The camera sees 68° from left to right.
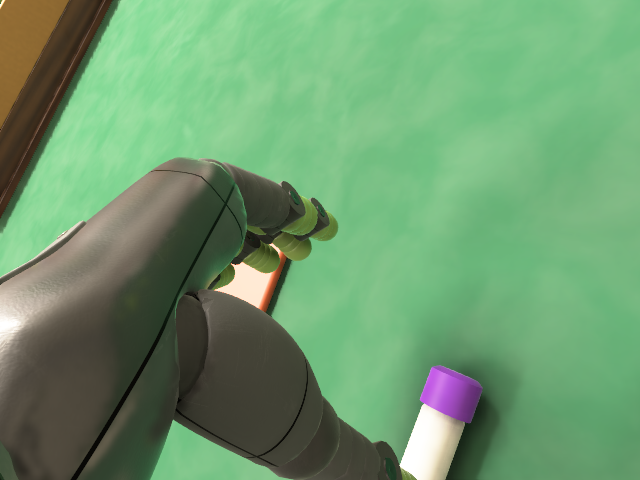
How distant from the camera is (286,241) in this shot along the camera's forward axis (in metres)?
0.221

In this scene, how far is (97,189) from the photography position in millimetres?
553

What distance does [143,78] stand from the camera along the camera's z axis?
0.594m

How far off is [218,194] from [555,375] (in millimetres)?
168

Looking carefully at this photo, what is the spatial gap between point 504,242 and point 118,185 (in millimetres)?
427

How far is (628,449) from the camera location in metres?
0.184

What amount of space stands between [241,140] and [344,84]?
0.350 feet

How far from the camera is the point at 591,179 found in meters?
0.229

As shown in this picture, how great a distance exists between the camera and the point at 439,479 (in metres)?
0.206

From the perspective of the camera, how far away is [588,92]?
247mm

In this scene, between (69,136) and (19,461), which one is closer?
(19,461)

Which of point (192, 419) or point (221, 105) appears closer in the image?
point (192, 419)

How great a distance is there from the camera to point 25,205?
2.208 ft

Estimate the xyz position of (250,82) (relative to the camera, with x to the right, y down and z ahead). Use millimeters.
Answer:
(-64, -146, 443)

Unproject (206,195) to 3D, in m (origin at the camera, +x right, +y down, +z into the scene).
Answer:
(-0.029, -0.011, 0.122)

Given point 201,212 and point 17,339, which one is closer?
point 17,339

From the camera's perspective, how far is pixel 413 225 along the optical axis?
11.00 inches

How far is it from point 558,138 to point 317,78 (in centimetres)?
20.2

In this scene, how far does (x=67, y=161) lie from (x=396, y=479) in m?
0.640

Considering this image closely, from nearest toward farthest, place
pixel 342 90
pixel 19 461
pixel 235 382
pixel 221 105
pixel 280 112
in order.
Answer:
pixel 19 461 → pixel 235 382 → pixel 342 90 → pixel 280 112 → pixel 221 105

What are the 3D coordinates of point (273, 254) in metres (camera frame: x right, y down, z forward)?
(-0.022, 0.007, 0.229)

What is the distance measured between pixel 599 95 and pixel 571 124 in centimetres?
1.9

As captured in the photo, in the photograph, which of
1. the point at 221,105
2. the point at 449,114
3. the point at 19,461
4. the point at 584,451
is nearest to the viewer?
the point at 19,461
